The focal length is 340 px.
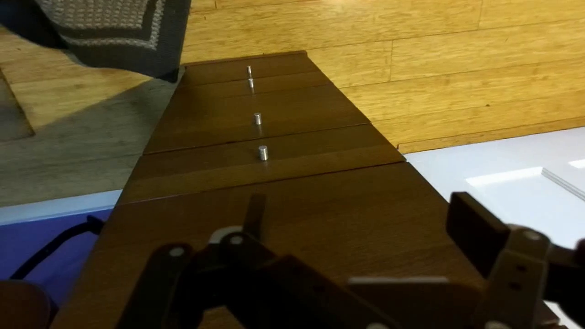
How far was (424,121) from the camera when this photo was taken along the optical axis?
1.243m

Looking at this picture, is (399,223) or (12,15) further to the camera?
(12,15)

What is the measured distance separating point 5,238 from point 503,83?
1733mm

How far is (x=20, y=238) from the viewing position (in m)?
1.016

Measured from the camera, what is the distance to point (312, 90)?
2.269 feet

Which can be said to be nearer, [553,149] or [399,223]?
[399,223]

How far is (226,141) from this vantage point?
507mm

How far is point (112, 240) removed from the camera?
327 mm

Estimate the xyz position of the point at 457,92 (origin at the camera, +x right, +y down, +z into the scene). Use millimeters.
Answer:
(588, -265, 1208)

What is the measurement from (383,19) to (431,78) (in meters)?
0.276

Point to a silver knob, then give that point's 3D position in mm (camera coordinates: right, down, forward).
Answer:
(263, 153), at (-40, -18, 446)

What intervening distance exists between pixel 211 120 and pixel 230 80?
26.2cm

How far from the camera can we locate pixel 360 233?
308 millimetres

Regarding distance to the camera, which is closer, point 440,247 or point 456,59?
point 440,247

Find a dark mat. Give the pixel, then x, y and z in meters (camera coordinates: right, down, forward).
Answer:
(114, 37), at (-0.478, -0.344, 0.893)

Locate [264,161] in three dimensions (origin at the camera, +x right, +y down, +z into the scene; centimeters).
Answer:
(-3.9, -0.7, 44.3)

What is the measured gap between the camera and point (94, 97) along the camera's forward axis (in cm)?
102.3

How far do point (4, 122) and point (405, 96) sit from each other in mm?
1278

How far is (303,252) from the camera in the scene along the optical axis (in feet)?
0.958
